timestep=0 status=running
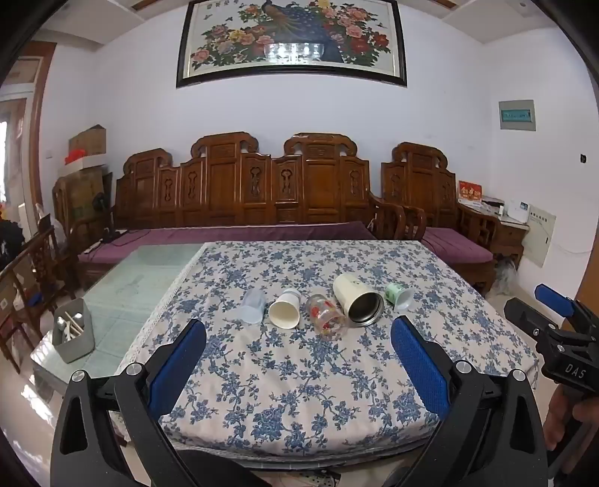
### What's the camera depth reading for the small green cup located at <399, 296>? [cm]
57

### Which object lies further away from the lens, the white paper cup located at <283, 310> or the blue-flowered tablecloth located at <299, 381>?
white paper cup

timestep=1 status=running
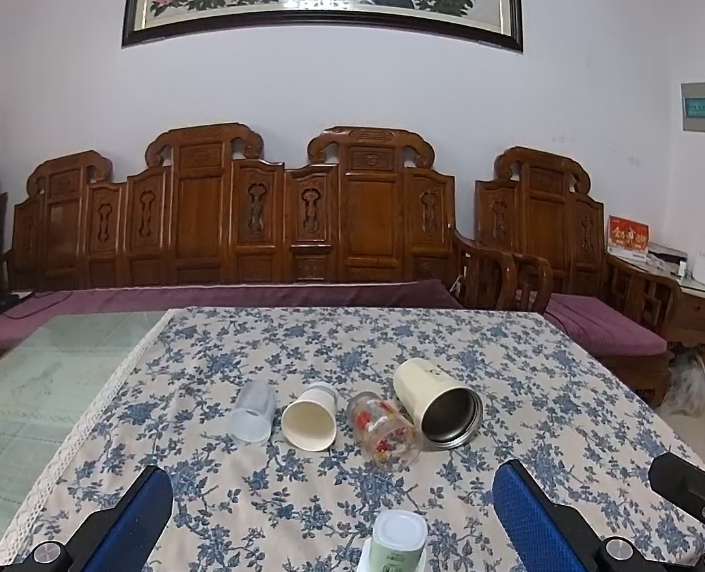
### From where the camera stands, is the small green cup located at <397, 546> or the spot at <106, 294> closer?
small green cup located at <397, 546>

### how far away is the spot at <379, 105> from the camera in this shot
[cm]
162

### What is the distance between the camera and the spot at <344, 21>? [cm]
151

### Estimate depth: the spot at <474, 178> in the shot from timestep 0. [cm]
158

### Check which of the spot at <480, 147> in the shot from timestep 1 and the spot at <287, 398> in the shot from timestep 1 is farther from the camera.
spot at <480, 147> in the shot from timestep 1

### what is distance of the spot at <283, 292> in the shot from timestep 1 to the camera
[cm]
150

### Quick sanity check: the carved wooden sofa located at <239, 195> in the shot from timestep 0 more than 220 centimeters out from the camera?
No.

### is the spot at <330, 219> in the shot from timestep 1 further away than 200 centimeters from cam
No.

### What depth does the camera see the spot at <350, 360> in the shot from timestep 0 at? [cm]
42

